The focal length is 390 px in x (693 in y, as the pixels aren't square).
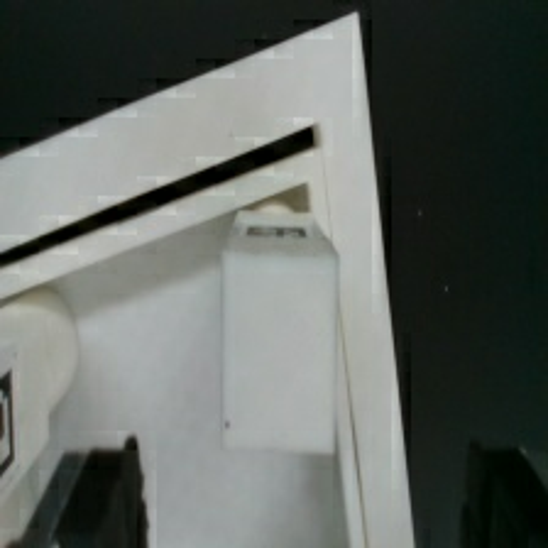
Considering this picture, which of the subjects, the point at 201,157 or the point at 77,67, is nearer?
the point at 201,157

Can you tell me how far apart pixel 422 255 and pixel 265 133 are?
8.9cm

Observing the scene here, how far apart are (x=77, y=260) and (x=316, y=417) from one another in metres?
0.11

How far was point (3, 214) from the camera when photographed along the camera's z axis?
15.8 cm

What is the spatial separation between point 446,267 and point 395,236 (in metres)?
0.03

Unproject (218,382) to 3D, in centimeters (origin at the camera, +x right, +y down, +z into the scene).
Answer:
(-3.0, 3.2, 19.6)

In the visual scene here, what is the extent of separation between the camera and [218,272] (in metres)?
0.19

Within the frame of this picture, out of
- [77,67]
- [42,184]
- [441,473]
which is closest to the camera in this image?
[42,184]

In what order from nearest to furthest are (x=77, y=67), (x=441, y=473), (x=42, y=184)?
(x=42, y=184) < (x=77, y=67) < (x=441, y=473)

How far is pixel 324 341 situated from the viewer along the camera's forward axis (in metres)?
0.10

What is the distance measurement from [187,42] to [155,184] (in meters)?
0.05

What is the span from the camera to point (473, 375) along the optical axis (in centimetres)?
20.1

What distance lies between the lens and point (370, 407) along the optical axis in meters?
0.17

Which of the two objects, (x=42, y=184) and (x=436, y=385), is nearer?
(x=42, y=184)

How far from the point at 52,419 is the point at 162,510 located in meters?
0.06

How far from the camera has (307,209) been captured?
0.540 feet

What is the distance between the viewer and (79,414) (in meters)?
0.20

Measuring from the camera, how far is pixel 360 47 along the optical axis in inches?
6.20

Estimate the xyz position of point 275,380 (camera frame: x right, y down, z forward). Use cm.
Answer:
(-0.1, 1.7, 10.3)

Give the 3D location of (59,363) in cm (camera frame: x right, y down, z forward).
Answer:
(-9.9, 2.4, 17.5)

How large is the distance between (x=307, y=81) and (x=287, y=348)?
78mm

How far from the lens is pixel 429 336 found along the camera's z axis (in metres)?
0.20

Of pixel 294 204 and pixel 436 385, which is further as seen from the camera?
pixel 436 385
